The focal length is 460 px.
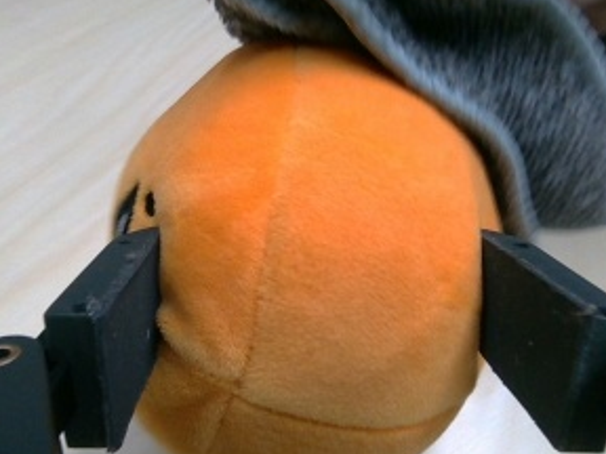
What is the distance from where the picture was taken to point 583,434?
72 mm

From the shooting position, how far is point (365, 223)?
7.8 cm

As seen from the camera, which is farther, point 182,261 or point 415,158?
point 415,158

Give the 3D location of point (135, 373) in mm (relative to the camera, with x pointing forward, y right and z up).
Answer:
(74, -28, -24)

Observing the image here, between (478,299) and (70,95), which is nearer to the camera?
(478,299)

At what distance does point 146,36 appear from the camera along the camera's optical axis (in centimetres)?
38.0

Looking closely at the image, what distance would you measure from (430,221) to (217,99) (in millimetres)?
49

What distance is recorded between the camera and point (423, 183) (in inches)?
3.65

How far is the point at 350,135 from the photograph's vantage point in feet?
0.280

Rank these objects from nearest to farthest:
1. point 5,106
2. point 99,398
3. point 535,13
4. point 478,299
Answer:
point 99,398
point 478,299
point 535,13
point 5,106

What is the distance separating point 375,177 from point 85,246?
176mm

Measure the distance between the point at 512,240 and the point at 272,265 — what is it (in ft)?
0.162

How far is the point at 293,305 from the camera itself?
0.074 metres

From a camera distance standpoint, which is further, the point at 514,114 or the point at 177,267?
the point at 514,114

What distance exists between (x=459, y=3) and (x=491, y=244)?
0.067m

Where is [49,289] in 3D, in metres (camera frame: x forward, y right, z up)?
(0.193, -0.111, -0.027)

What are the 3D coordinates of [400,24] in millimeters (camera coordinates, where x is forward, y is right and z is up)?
(108, 23, 48)

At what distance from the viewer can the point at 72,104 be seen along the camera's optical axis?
0.298 metres

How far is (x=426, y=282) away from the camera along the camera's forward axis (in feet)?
0.265

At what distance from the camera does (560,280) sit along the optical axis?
75mm

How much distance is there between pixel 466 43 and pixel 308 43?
0.147ft

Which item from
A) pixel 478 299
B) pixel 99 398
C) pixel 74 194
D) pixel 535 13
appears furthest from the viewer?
pixel 74 194
